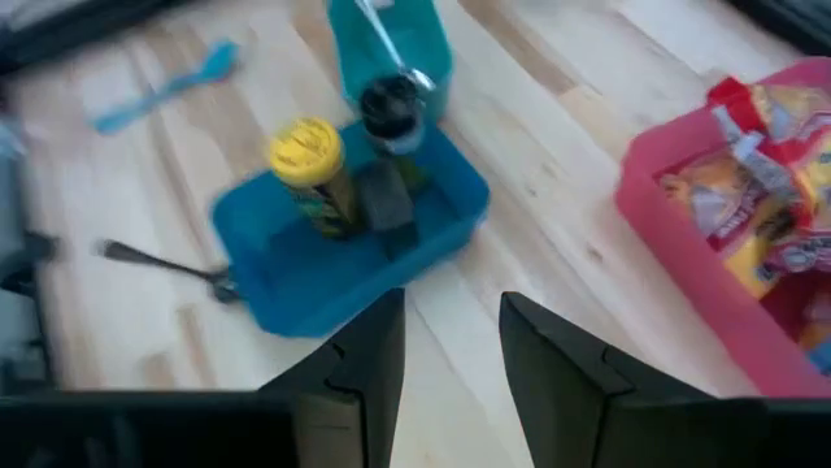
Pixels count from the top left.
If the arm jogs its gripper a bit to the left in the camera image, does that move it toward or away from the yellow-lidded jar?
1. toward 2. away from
1

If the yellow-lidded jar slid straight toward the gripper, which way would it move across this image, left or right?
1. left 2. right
2

